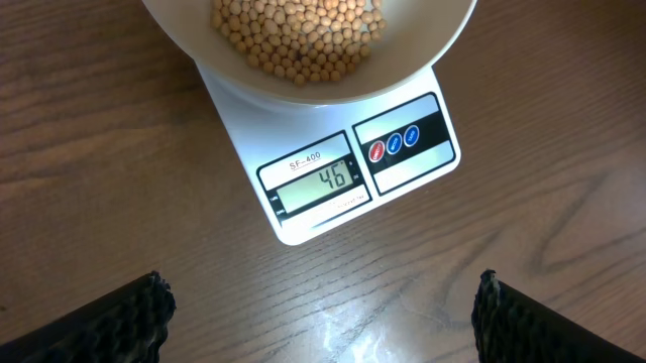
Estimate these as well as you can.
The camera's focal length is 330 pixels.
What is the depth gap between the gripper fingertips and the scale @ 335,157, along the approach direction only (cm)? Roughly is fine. 14
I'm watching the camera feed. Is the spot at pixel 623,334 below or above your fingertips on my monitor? below
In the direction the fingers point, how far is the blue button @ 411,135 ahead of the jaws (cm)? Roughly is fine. 16
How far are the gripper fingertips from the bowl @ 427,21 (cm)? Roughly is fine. 16
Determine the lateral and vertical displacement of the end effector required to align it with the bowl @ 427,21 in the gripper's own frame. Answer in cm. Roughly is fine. 6 to the right and 7 up
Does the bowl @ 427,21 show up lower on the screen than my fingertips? no
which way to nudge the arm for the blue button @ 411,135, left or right right
